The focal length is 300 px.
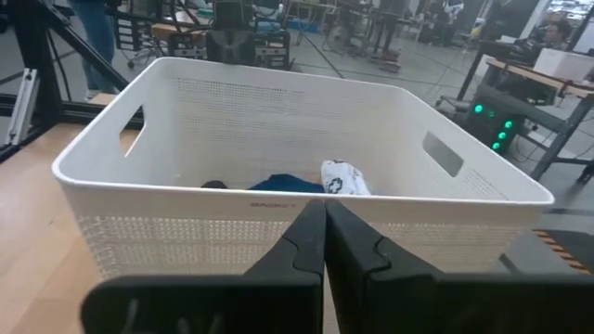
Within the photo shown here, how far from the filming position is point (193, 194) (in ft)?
0.612

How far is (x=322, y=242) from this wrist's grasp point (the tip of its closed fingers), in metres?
0.034

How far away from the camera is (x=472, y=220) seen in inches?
9.00

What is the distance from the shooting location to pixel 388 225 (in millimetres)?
223

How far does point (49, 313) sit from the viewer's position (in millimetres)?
309

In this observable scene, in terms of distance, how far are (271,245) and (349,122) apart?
312 millimetres

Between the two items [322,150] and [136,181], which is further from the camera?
[322,150]

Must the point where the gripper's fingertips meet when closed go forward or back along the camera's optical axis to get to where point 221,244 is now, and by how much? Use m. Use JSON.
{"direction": "forward", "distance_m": 0.108}

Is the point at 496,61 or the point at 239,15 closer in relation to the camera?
the point at 239,15

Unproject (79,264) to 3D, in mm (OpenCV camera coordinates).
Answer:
(-262, 118, 361)

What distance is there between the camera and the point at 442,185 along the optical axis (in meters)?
0.376

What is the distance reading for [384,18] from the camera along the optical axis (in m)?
4.155

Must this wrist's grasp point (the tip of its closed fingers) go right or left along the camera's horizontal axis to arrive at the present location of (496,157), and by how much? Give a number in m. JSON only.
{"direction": "right", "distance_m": 0.192}

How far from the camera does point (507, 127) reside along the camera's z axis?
2.760 metres

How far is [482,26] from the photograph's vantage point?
3285mm

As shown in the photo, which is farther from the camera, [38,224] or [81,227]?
[38,224]

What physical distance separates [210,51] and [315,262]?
432 mm

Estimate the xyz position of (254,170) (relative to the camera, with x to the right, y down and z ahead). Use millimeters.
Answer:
(-69, 5, 502)

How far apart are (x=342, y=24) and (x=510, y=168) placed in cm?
436.2

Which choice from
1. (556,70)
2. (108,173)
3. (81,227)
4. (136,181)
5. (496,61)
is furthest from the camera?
(496,61)

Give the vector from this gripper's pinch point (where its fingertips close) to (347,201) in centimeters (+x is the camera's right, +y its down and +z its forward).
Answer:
(2.3, 0.5, 9.3)

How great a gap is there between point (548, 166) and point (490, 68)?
1160mm

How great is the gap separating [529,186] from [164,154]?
0.402 metres

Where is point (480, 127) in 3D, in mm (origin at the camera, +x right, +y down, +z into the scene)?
(1851, -400, 3028)

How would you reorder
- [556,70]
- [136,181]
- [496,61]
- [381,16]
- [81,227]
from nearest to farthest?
[81,227] → [136,181] → [556,70] → [496,61] → [381,16]

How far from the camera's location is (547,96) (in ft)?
8.934

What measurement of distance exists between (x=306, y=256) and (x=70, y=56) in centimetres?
75.2
